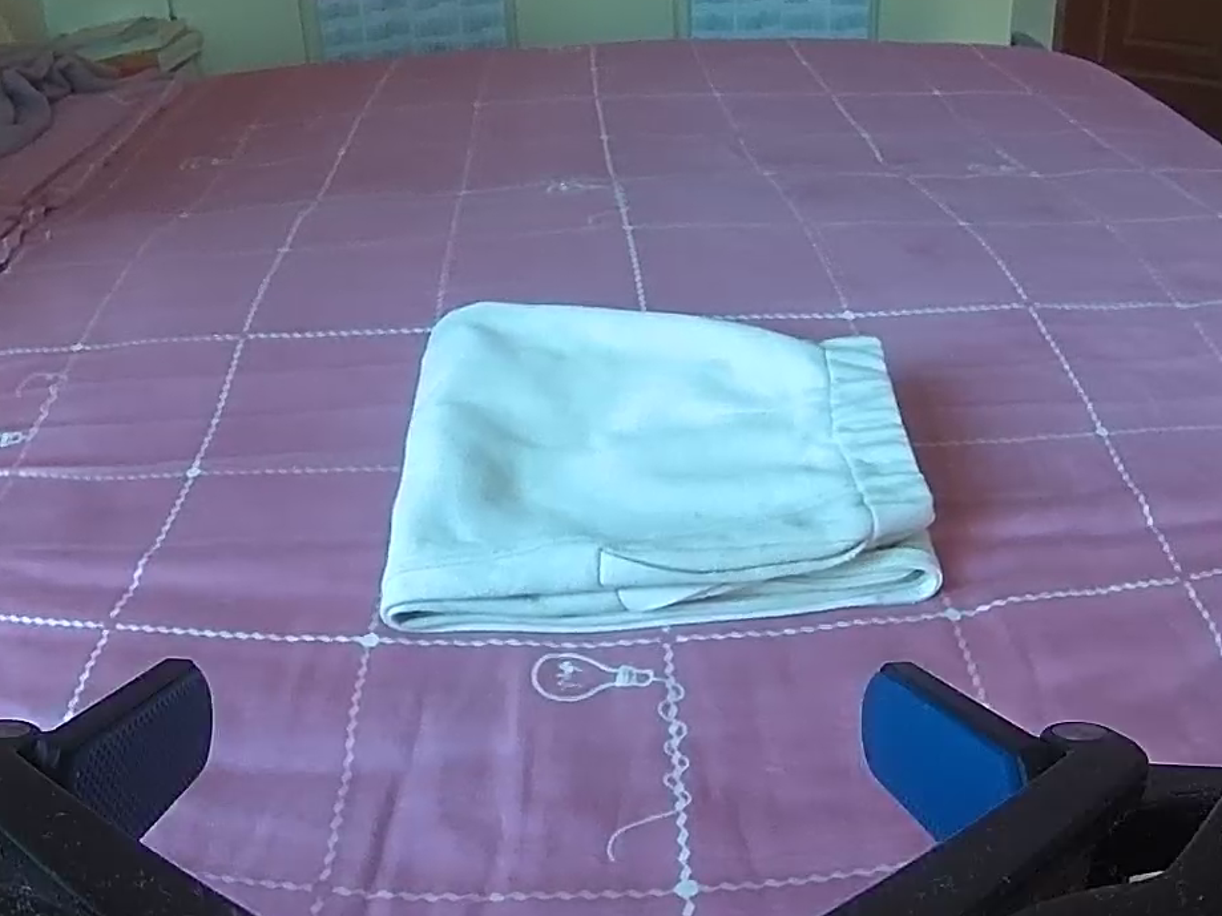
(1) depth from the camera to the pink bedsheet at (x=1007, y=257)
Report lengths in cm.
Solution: Roughly 79 cm from the viewpoint.
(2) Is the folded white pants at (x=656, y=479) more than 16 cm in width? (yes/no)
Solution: yes
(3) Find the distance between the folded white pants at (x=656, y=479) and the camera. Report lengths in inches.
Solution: Maybe 21 in.
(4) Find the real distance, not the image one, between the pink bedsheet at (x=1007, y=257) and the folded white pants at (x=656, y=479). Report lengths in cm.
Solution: Roughly 45 cm.
